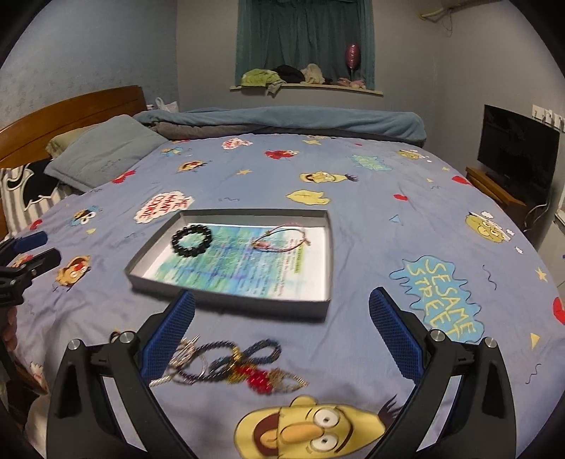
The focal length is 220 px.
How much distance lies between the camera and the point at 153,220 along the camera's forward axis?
1.463 ft

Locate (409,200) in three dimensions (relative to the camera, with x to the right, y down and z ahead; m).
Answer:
(0.319, -0.077, 0.462)

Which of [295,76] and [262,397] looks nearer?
[262,397]

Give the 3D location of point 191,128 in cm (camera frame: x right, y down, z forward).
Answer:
(-53.4, -62.4, 113.2)

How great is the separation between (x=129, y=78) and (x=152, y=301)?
2020mm

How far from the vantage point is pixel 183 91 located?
197.3cm

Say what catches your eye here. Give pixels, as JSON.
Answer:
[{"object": "blue beaded necklace", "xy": [230, 357]}]

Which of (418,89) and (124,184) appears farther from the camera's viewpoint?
(418,89)

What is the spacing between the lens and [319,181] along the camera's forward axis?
0.567 metres

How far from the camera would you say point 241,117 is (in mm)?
1109

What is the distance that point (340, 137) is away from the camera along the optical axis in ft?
3.485

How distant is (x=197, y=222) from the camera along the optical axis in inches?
16.55

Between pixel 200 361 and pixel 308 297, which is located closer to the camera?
pixel 200 361

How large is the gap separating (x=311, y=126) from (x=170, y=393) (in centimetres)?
121.8

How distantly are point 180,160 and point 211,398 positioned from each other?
874 millimetres

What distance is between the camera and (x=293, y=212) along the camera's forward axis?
37.8 centimetres

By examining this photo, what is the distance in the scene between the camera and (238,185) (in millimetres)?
572

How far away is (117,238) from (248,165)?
0.477 meters
